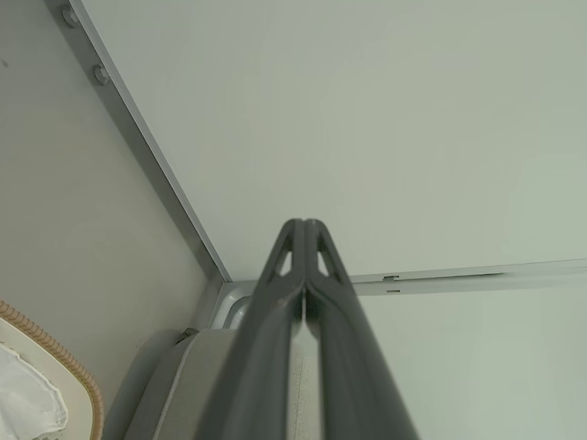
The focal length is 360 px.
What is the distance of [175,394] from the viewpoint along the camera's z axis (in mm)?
674

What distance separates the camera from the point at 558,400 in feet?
3.199

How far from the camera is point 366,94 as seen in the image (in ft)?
2.012

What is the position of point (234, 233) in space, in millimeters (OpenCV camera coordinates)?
(-135, 31, 821)

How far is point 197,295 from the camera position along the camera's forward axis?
0.940 meters

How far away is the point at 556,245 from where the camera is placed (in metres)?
0.714

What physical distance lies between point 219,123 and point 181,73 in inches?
4.15

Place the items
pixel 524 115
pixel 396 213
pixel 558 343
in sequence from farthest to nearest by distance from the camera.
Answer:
pixel 558 343, pixel 396 213, pixel 524 115

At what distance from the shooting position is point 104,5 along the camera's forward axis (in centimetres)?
59.6

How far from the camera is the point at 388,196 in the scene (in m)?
0.713

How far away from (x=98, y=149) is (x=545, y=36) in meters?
0.796

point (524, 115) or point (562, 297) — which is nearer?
point (524, 115)

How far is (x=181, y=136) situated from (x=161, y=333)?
43.3cm

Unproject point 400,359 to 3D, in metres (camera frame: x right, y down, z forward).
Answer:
(0.299, 0.389, 0.972)

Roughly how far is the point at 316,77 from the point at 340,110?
7.0 cm

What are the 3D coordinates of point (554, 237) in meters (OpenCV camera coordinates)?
(0.528, 0.034, 0.704)

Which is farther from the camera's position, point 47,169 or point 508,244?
point 508,244

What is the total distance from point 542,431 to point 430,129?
3.599 feet

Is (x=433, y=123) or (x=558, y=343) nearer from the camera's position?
(x=433, y=123)

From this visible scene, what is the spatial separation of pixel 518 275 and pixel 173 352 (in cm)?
78.9

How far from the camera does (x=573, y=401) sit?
968 mm

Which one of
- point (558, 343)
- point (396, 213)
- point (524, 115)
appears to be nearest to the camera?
point (524, 115)

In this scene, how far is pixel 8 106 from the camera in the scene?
0.542 meters
